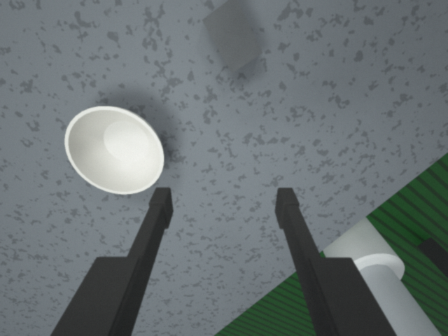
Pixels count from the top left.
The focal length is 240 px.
Looking down the gripper's axis, the fingertips are behind the bowl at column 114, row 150 by 11.1 cm.
For alignment with the bowl, the direction of travel is left.
